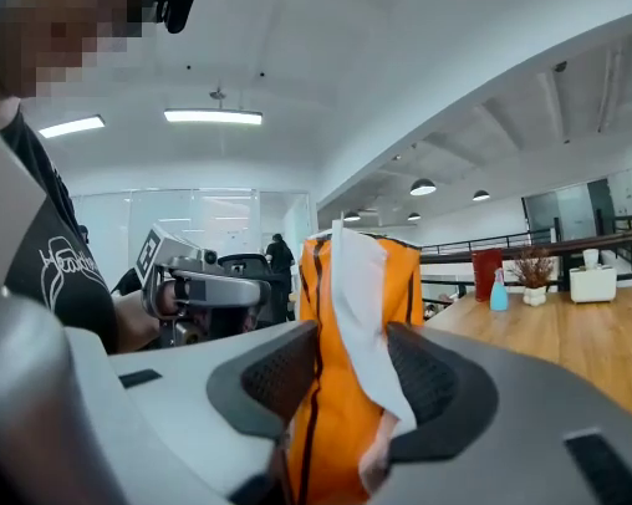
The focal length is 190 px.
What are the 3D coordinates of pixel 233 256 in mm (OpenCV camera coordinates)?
(-501, 32, 1126)

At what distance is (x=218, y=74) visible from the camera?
1913mm

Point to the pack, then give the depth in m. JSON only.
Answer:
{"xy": [403, 284], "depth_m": 0.106}

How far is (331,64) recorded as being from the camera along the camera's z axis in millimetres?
1898

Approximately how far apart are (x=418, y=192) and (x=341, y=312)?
3905 millimetres

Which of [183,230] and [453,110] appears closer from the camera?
[453,110]

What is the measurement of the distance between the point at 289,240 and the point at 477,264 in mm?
3167

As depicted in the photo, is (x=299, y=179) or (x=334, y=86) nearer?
(x=334, y=86)

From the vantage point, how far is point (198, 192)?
292.8 centimetres

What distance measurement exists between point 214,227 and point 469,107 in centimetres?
366.7

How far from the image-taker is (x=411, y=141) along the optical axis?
156.1 cm

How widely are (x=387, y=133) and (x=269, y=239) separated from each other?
8.514 ft

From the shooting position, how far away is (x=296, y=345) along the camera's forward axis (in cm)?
9.3

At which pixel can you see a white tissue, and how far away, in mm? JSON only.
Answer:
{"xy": [366, 311], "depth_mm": 99}

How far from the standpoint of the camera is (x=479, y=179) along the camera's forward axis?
13.977ft

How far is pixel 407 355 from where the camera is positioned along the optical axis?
0.083 metres

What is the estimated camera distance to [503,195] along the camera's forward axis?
375.3 centimetres

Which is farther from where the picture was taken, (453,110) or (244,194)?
(244,194)

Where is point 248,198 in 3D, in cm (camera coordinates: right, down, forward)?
(-121.2, -92.7, 320.2)
